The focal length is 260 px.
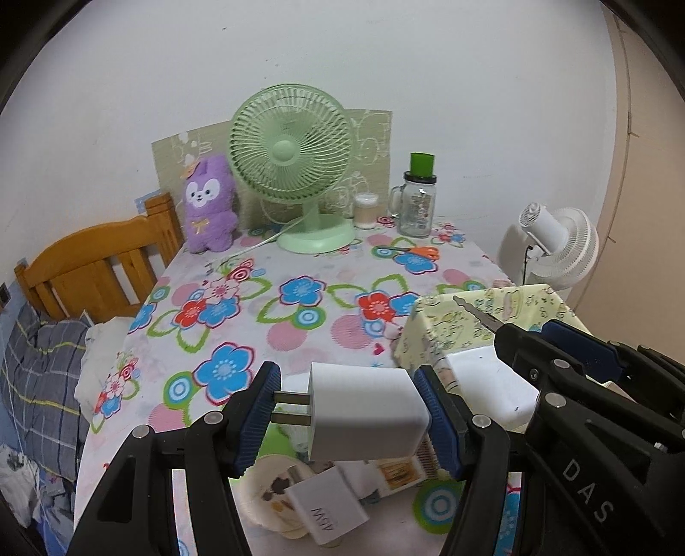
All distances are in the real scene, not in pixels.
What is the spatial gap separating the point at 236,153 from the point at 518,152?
2.578ft

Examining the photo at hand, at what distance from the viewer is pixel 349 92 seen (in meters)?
0.468

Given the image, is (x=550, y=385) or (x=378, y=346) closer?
(x=550, y=385)

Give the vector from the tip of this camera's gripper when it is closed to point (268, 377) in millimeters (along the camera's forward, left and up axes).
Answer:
(-30, 31, 3)

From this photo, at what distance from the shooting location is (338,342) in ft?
1.094

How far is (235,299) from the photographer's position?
0.407 metres

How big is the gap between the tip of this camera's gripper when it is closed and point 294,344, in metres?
0.213

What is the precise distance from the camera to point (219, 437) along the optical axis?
65 mm

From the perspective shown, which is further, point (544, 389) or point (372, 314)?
point (372, 314)

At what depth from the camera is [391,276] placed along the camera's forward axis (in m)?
0.449

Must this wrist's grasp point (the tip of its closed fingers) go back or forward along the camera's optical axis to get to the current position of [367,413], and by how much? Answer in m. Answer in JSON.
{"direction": "back", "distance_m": 0.044}

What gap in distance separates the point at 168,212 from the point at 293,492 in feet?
2.124

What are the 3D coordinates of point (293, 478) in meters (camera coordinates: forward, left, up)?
(0.186, 0.045, -0.155)

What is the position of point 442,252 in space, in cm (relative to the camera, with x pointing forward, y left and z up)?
(51.5, -20.0, 9.6)

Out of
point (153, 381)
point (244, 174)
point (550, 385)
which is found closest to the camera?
point (550, 385)

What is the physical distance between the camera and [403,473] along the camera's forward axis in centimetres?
18.4

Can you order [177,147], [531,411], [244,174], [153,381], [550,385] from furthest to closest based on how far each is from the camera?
[177,147]
[244,174]
[153,381]
[531,411]
[550,385]

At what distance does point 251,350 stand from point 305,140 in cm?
31.4

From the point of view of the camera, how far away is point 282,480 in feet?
0.599

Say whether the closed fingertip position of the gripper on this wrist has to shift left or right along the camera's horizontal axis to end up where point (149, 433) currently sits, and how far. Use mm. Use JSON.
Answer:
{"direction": "left", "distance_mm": 61}

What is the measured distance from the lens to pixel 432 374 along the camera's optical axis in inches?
4.05

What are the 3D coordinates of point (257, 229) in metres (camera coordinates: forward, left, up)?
(0.620, 0.221, 0.173)

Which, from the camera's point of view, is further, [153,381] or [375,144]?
[375,144]

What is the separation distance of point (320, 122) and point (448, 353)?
0.369 metres

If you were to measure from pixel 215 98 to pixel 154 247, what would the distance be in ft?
1.421

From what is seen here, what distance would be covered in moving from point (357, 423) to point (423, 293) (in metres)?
0.353

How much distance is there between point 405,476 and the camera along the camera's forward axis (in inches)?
7.18
